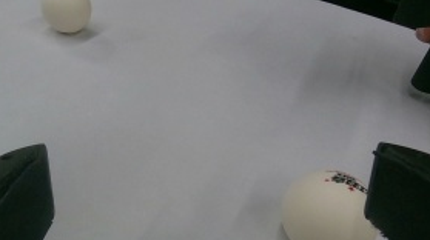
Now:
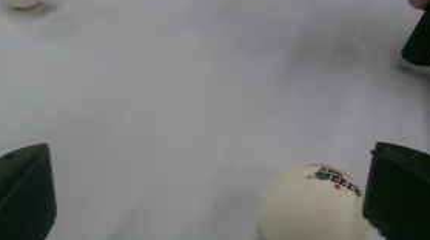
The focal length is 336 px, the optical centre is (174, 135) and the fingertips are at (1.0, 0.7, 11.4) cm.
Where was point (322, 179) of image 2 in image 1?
[338, 182]
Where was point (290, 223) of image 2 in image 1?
[310, 220]
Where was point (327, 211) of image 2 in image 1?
[342, 210]
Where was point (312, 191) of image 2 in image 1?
[329, 192]
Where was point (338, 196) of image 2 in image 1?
[351, 196]
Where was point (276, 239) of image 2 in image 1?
[297, 236]
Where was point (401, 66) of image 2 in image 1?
[411, 93]
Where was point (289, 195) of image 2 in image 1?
[309, 196]
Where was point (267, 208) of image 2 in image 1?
[289, 208]
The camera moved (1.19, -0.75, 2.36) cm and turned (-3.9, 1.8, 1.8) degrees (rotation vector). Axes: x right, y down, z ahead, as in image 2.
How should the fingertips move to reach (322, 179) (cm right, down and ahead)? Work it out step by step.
In image 1: (338, 182)
Lens distortion: small
Corrected for the turn = (338, 182) rotated by (3.9, -1.8, -1.8) degrees = (325, 153)
Disparity in y = 153 - 179 = -26 px
Pixels from centre = 153 - 135 = 18 px
Depth = (focal length * move down - pixels from centre * move ahead) / disparity = (336 * (-0.75) - 18 * 2.36) / (-26) = (-252 - 42.48) / (-26) = -294.48 / (-26) = 11.3 cm
Right of the camera = (x - centre x) * depth / focal length = (322 - 174) * 11.3 / 336 = 5.0 cm
Down from the camera = (y - centre y) * depth / focal length = (179 - 135) * 11.3 / 336 = 1.5 cm
From the fingertips = (right, down, depth) - fingertips = (5.0, 1.5, 11.3) - (1.0, 0.7, 11.4) = (4.0, 0.8, -0.1) cm
Between the fingers? maybe
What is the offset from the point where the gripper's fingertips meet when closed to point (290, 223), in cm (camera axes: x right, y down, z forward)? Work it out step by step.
In image 1: (310, 220)
Lens distortion: small
Corrected for the turn = (310, 220) rotated by (3.9, -1.8, -1.8) degrees = (298, 191)
Disparity in y = 191 - 223 = -32 px
Pixels from centre = 191 - 135 = 56 px
Depth = (focal length * move down - pixels from centre * move ahead) / disparity = (336 * (-0.75) - 56 * 2.36) / (-32) = (-252 - 132.16) / (-32) = -384.16 / (-32) = 12.0 cm
Right of the camera = (x - centre x) * depth / focal length = (290 - 174) * 12.0 / 336 = 4.1 cm
Down from the camera = (y - centre y) * depth / focal length = (223 - 135) * 12.0 / 336 = 3.1 cm
From the fingertips = (right, down, depth) - fingertips = (4.1, 3.1, 12.0) - (1.0, 0.7, 11.4) = (3.1, 2.4, 0.6) cm
Between the fingers? no
